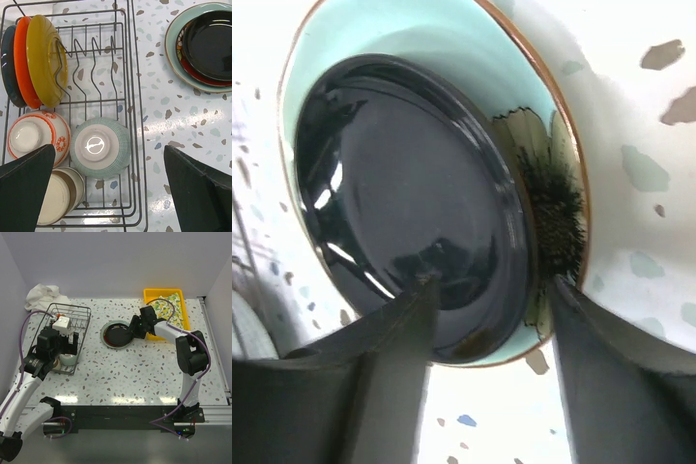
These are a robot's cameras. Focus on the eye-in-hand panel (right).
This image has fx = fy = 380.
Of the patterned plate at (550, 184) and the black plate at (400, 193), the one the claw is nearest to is the patterned plate.
